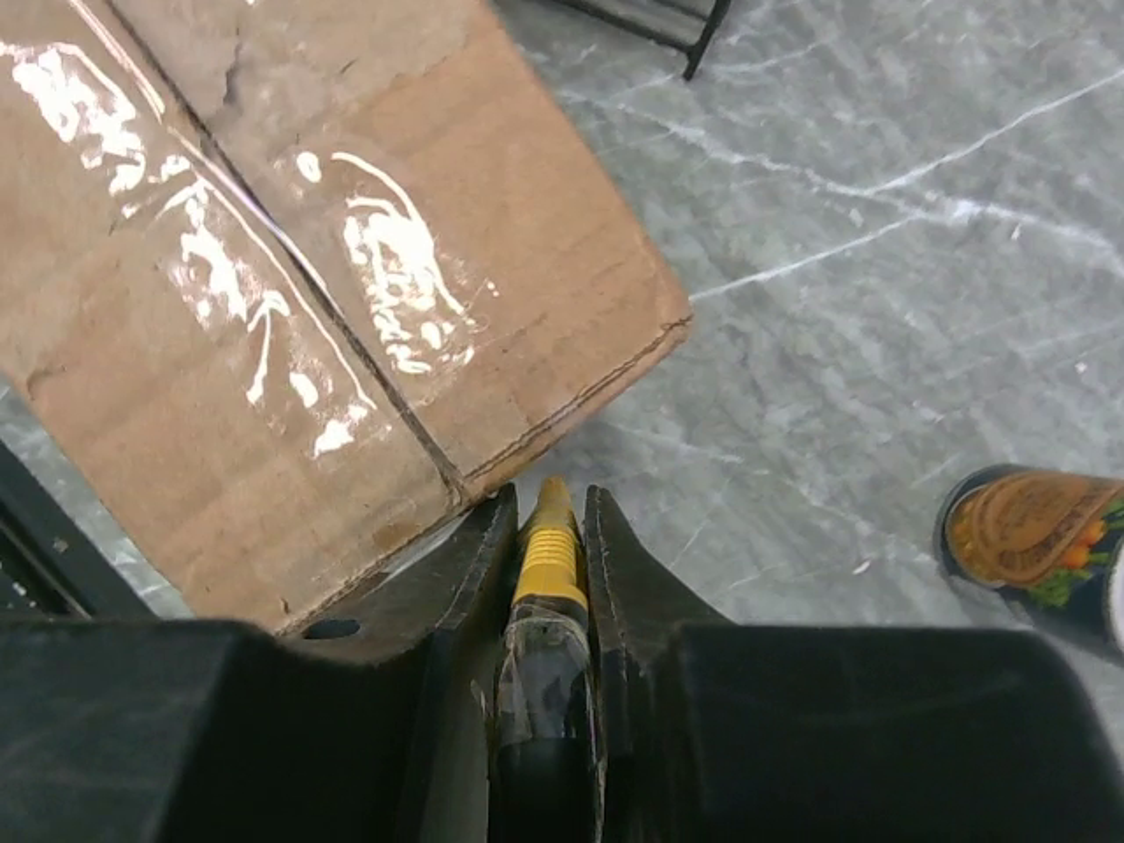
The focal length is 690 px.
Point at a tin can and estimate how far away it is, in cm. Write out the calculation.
Pixel: (1031, 534)
Edges: (1026, 611), (1045, 472)
Apparent size = √((1045 - 1026)² + (611 - 472)²) = 140 px
Actual size ≈ 6.2 cm
Depth = focal length · actual size / apparent size = 690 · 6.2 / 140 = 30.6 cm
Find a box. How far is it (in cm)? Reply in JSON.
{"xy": [325, 273], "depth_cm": 11.3}
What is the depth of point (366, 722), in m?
0.049
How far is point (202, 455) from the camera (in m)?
0.113
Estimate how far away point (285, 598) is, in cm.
11.7
